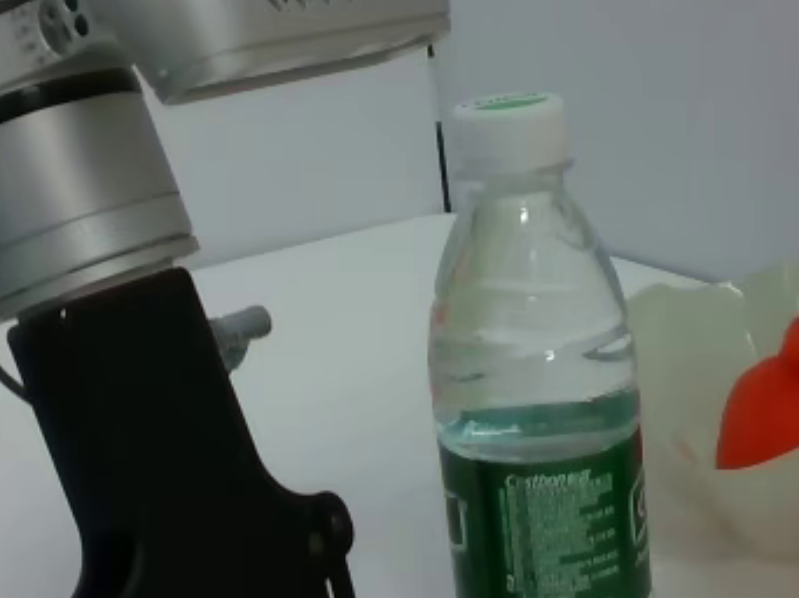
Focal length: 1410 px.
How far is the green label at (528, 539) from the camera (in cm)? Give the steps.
True size ~ 5.7 cm
Edge pixels: (452, 546), (646, 529)
Apparent size = sqrt((646 - 452)**2 + (546 - 529)**2) = 195 px
Distance from the camera = focal length * true size / apparent size = 1410 * 5.7 / 195 = 41.2 cm
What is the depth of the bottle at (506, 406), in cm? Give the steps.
True size ~ 5.8 cm
Edge pixels: (436, 414), (636, 394)
Apparent size = sqrt((636 - 436)**2 + (414 - 394)**2) = 201 px
Distance from the camera = focal length * true size / apparent size = 1410 * 5.8 / 201 = 40.7 cm
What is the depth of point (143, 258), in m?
0.331
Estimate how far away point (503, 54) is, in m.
0.952
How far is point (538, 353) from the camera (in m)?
0.393
